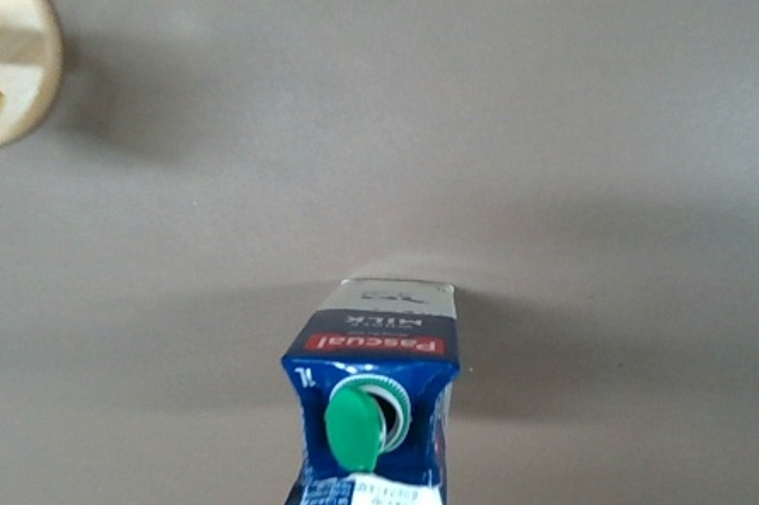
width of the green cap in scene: 2.2 cm
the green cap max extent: 3.2 cm
